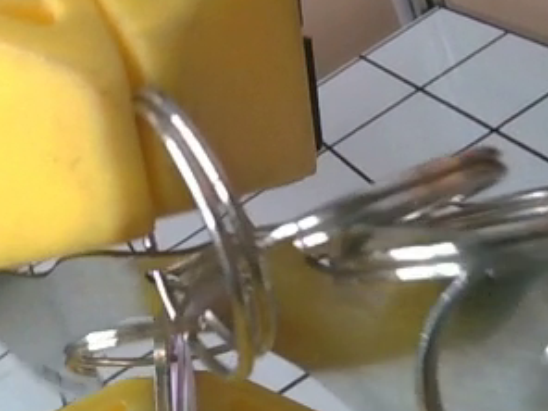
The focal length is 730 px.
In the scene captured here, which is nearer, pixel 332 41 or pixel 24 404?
pixel 24 404

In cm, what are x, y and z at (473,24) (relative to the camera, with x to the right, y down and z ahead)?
(19.0, -17.6, 73.2)

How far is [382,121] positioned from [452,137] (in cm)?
7.5

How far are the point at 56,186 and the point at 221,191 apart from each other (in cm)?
1.4

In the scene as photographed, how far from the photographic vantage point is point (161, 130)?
5.6 cm

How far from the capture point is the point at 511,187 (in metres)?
0.558

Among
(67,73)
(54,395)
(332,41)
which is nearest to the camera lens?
(67,73)

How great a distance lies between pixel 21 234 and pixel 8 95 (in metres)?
0.013

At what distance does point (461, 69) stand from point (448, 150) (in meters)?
0.112

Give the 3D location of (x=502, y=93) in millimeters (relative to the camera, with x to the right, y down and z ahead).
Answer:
(189, -95, 640)

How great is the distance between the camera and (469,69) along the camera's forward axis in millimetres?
681

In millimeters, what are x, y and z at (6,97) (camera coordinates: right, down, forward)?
(-22, -9, 57)

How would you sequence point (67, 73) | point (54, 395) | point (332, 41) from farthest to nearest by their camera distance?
point (332, 41) > point (54, 395) > point (67, 73)

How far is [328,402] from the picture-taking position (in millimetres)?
482

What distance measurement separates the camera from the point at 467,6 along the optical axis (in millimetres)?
786

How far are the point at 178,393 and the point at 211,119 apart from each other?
0.035 metres

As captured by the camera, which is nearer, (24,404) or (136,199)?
(136,199)

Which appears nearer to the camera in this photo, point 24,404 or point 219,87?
point 219,87

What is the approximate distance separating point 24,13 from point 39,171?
0.046 ft

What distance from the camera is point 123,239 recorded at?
0.061 meters

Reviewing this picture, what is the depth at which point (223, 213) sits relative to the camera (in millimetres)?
61

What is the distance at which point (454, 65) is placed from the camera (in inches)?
27.33

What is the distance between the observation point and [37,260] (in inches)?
2.57
